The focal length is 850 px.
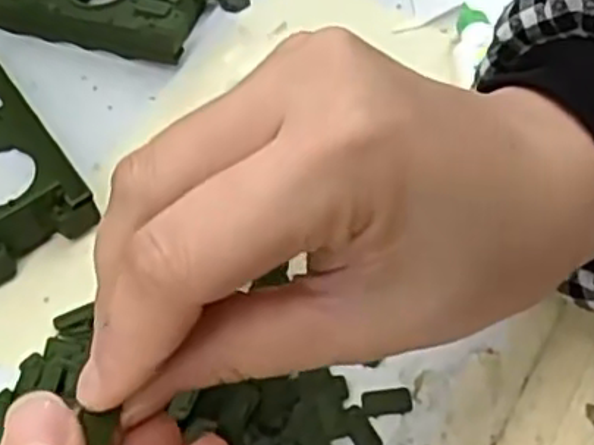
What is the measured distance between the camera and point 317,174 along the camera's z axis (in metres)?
0.153

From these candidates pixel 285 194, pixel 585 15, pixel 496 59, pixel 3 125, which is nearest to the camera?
pixel 285 194

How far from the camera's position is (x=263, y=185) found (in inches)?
6.04

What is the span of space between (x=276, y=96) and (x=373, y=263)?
39mm

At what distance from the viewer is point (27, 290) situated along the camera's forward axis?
0.275 m

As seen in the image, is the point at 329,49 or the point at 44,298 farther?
the point at 44,298

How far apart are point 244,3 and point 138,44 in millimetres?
51

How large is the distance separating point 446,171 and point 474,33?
15.2cm

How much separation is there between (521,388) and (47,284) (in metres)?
0.150

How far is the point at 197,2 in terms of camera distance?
326mm

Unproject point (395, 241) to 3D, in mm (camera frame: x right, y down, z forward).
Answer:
(19, 4, 169)

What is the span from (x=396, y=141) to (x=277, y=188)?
0.024 meters

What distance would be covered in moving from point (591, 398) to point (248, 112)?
14.2 cm

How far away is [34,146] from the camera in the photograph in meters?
0.305

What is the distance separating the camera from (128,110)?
0.315 metres

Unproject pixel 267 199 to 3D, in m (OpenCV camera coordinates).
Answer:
(-0.005, -0.004, 0.153)

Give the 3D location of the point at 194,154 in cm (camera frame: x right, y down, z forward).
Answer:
(-2.0, -1.3, 16.7)

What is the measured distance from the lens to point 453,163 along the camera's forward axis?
0.555 ft

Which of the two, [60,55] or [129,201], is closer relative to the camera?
[129,201]

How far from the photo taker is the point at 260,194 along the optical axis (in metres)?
0.153

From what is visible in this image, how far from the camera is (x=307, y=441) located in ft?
0.791

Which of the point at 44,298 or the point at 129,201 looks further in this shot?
the point at 44,298

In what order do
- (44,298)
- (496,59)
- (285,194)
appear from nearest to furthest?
1. (285,194)
2. (496,59)
3. (44,298)
